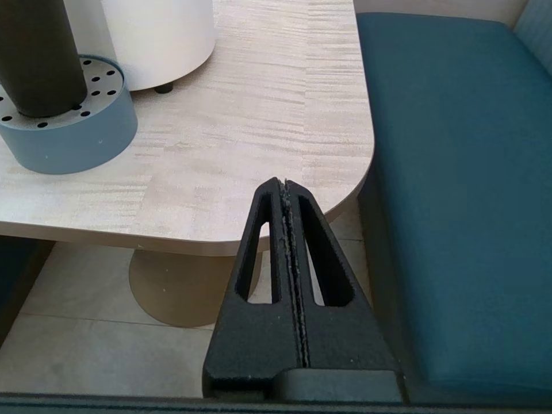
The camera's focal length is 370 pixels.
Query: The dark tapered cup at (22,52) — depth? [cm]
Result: 25.6
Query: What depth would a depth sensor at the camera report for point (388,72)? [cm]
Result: 101.8
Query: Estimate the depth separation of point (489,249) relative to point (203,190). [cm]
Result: 33.4
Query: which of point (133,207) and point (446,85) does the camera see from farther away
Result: point (446,85)
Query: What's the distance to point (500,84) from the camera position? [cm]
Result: 99.7
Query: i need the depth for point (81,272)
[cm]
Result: 113.2
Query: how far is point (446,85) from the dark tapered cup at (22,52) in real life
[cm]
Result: 97.2
